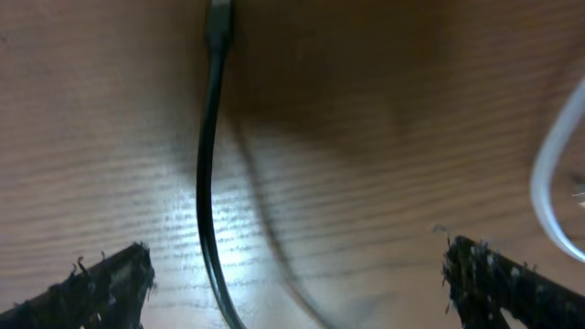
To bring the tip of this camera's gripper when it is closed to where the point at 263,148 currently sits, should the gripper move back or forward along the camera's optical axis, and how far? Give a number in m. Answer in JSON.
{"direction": "forward", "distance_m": 0.036}

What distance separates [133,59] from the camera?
0.118 m

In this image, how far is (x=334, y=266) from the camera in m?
0.148

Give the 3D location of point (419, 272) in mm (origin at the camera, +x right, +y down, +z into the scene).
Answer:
(67, 57, 152)

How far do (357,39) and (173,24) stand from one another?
7.4cm

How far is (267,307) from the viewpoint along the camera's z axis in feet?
0.497

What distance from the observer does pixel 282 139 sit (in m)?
0.130

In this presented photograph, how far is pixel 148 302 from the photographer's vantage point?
146 millimetres

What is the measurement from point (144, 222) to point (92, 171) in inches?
1.24

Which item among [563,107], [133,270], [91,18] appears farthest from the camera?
[563,107]

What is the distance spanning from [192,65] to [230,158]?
0.136 ft

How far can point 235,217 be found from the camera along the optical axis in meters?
0.138

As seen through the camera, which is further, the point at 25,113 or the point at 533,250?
the point at 533,250

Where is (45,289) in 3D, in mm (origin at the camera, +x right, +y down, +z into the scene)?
(-117, 60, 140)

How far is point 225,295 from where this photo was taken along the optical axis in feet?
0.475

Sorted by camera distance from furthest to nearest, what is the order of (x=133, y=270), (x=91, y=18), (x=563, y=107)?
(x=563, y=107) → (x=91, y=18) → (x=133, y=270)

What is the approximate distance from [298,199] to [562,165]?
0.129 metres

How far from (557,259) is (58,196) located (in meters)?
0.248

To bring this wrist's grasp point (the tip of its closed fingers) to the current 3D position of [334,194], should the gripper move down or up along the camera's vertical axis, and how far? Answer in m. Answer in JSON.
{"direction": "up", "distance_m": 0.020}

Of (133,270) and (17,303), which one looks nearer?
(133,270)

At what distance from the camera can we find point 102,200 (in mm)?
132

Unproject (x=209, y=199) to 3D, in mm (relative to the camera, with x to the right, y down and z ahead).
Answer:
(-35, 16, 130)

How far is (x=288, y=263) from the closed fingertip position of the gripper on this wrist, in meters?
0.053

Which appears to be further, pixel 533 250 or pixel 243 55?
pixel 533 250

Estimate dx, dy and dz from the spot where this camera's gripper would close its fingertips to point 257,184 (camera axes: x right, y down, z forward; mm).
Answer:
(-14, -25, 40)

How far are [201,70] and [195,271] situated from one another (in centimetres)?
9.3

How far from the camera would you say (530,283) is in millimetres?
69
